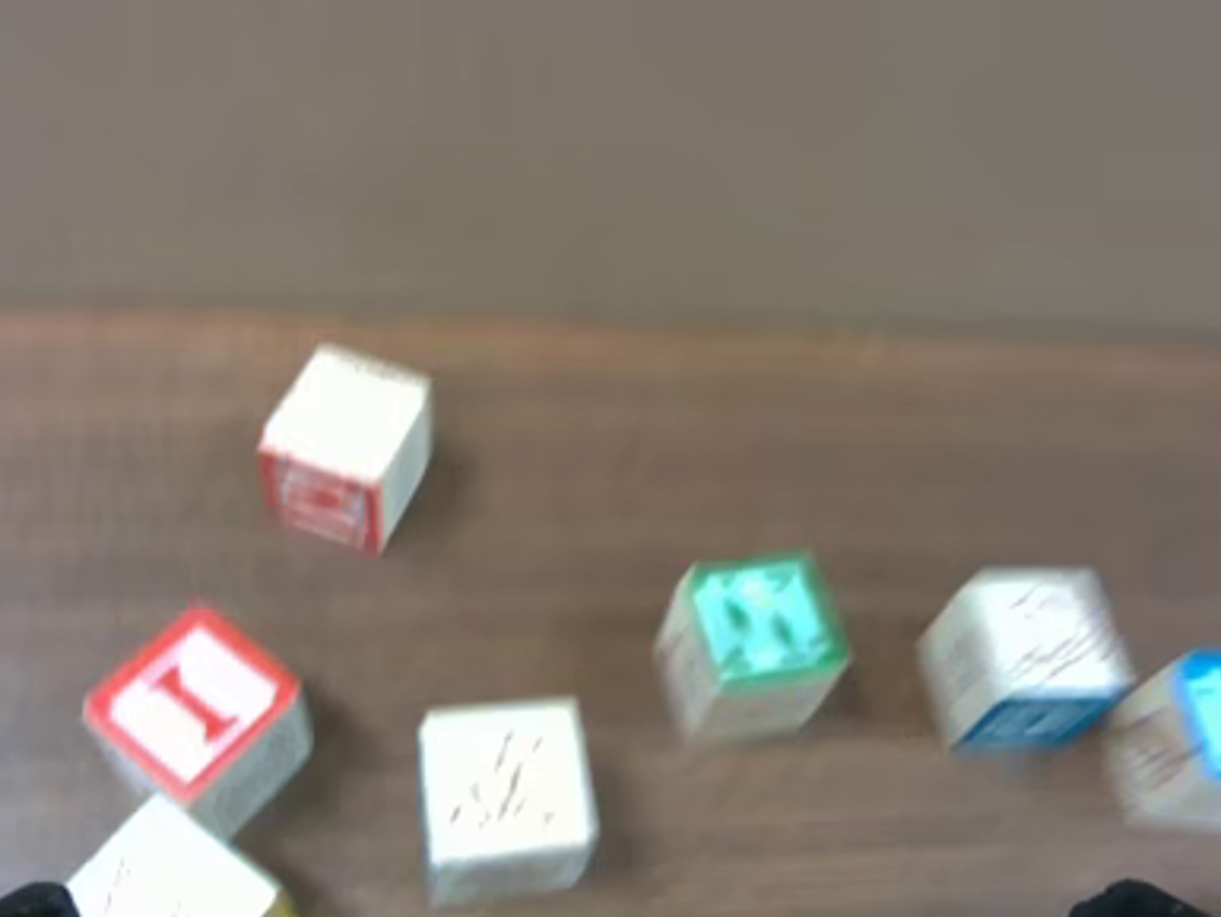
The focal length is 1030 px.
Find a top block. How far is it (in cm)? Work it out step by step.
Location: (350, 423)
Edges: (316, 531), (376, 360)
Size in pixels = √((376 − 316)² + (531 − 360)²) = 181 px
Actual size ≈ 4.5 cm
Depth = focal length × actual size / size in pixels = 1030 × 4.5 / 181 = 25.6 cm
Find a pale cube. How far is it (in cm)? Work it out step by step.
Location: (512, 820)
Edges: (500, 706), (516, 893)
Size in pixels = √((516 − 500)² + (893 − 706)²) = 188 px
Actual size ≈ 3.8 cm
Depth = focal length × actual size / size in pixels = 1030 × 3.8 / 188 = 20.8 cm
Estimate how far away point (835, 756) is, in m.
0.245
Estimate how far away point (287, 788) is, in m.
0.224
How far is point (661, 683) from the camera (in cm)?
25.0
